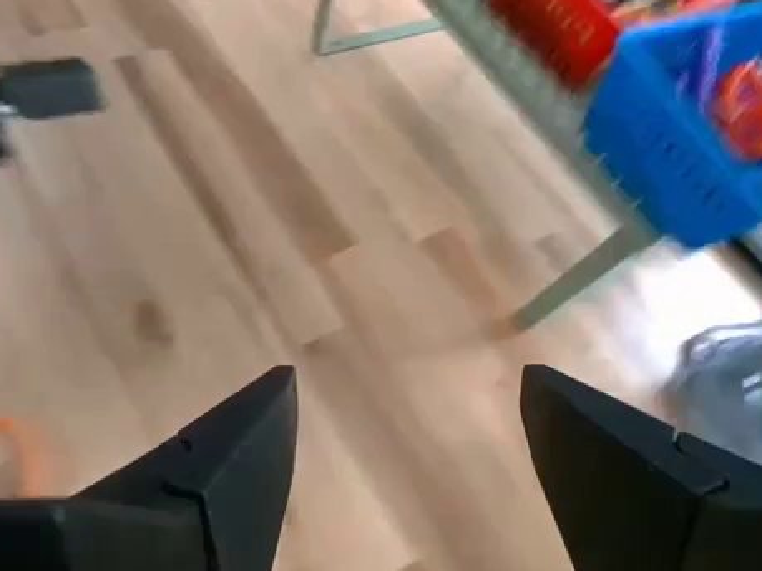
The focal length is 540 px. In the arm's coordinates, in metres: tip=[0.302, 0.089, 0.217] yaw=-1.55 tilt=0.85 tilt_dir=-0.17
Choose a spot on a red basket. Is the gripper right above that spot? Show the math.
Red basket: at (560, 24)
Going straight down, the gripper lands at: (307, 497)
Offset right in the picture ~ 0.111 m
Offset up in the picture ~ 0.233 m
Picture right, in the arm's axes = (cos(yaw), sin(yaw)) = (cos(-1.55), sin(-1.55)) = (0.021, -1.000)
Picture up, in the arm's axes = (-sin(yaw), cos(yaw)) = (1.000, 0.021)
Move = offset right * picture right + offset up * picture up = 0.111 * (0.021, -1.000) + 0.233 * (1.000, 0.021) = (0.235, -0.106) m
New position = tip + move = (0.302, 0.089) + (0.235, -0.106) = (0.537, -0.017) m
Length of the move = sqrt(0.235**2 + (-0.106)**2) = 0.258 m
Lined up (within 0.02 m)? 0.258 >= 0.02, so no
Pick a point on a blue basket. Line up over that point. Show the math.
Blue basket: at (708, 193)
Going straight down, the gripper lands at: (307, 497)
Offset right in the picture ~ 0.160 m
Offset up in the picture ~ 0.118 m
Picture right, in the arm's axes = (cos(yaw), sin(yaw)) = (cos(-1.55), sin(-1.55)) = (0.021, -1.000)
Picture up, in the arm's axes = (-sin(yaw), cos(yaw)) = (1.000, 0.021)
Move = offset right * picture right + offset up * picture up = 0.160 * (0.021, -1.000) + 0.118 * (1.000, 0.021) = (0.121, -0.158) m
New position = tip + move = (0.302, 0.089) + (0.121, -0.158) = (0.423, -0.069) m
Length of the move = sqrt(0.121**2 + (-0.158)**2) = 0.199 m
Lined up already (within 0.02 m)? 0.199 >= 0.02, so no
